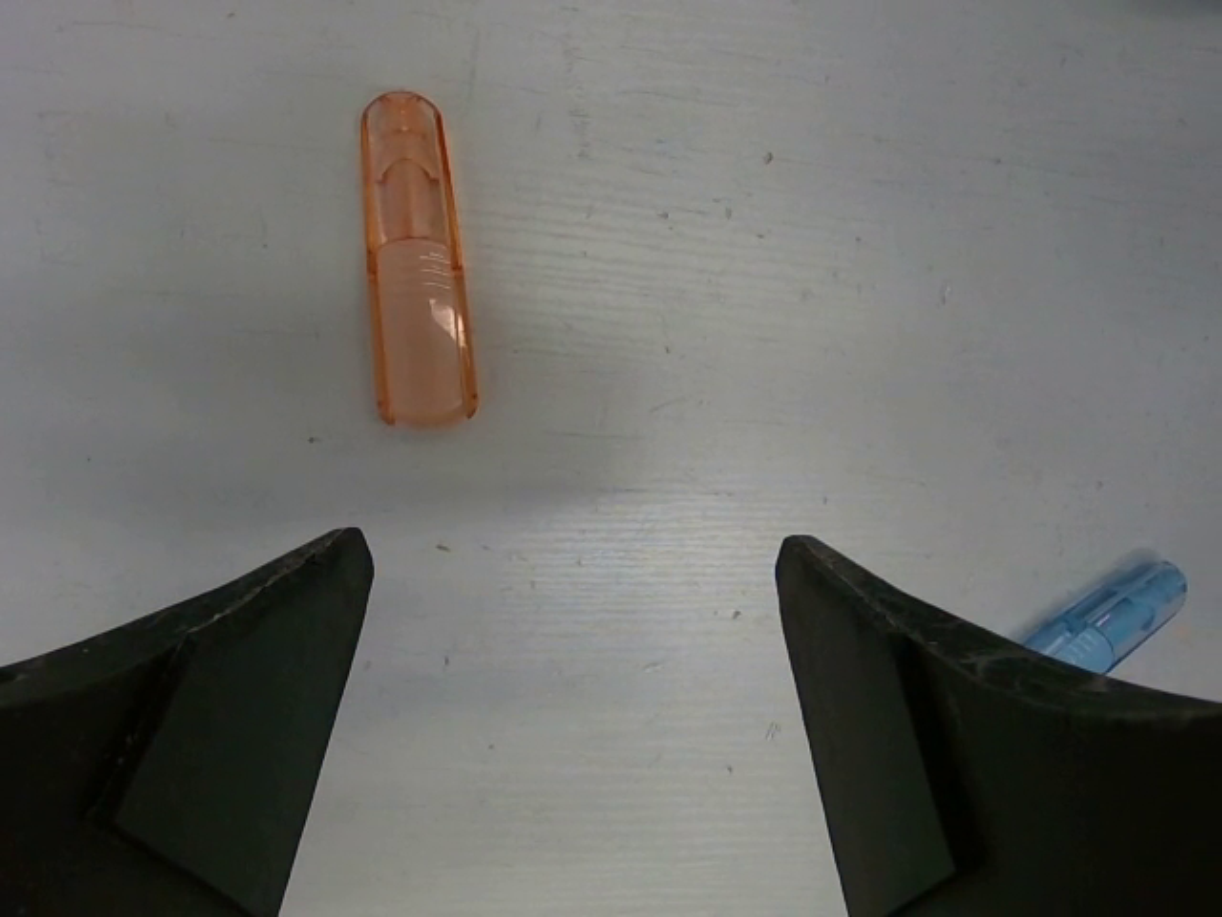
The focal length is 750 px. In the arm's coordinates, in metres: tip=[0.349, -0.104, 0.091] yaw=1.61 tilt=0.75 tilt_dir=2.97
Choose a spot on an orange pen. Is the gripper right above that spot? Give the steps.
Orange pen: pixel (413, 249)
Where the gripper would land: (532, 485)
Gap right in the picture: about -0.031 m
Gap up in the picture: about 0.065 m
Picture right, in the arm's axes = (cos(yaw), sin(yaw)) = (cos(1.61), sin(1.61)) = (-0.039, 0.999)
Picture up, in the arm's axes = (-sin(yaw), cos(yaw)) = (-0.999, -0.039)
Move = gap right * picture right + gap up * picture up = -0.031 * (-0.039, 0.999) + 0.065 * (-0.999, -0.039) = (-0.064, -0.034) m
New position = tip + move = (0.349, -0.104) + (-0.064, -0.034) = (0.285, -0.138) m
Distance to move = sqrt((-0.064)^2 + (-0.034)^2) = 0.072 m
Lined up (within 0.02 m)? 0.072 >= 0.02, so no
